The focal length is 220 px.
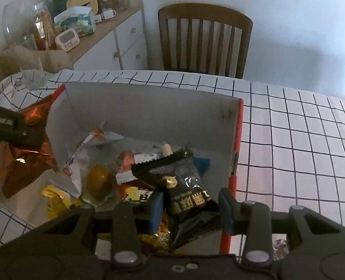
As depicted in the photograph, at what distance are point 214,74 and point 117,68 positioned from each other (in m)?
0.480

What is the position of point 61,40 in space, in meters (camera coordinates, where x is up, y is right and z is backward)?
(0.295, -0.338, -0.563)

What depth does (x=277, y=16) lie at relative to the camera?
81.8 centimetres

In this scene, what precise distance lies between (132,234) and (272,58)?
112.8 cm

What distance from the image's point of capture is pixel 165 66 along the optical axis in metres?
1.122

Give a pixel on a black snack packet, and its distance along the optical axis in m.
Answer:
[185, 185], 0.139 m

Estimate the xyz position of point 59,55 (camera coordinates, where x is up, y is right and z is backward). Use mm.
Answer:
(230, -315, -526)

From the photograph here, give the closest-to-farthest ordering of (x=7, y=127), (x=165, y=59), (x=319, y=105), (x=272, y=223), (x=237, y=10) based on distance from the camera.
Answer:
(x=272, y=223), (x=7, y=127), (x=319, y=105), (x=237, y=10), (x=165, y=59)

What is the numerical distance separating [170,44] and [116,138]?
86.6cm

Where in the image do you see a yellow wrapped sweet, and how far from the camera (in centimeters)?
(98, 178), 28.1 centimeters

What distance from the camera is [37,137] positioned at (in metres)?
0.170

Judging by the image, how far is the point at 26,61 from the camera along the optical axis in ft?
1.567

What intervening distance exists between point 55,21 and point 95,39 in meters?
0.180

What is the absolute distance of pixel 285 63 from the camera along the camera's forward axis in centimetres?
97.6

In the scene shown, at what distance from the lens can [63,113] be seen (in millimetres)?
326

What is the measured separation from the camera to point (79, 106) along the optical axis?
1.118 ft

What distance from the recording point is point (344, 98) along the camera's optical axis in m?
0.995

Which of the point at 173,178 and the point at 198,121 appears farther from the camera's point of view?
the point at 198,121

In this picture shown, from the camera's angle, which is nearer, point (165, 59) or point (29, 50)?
point (29, 50)
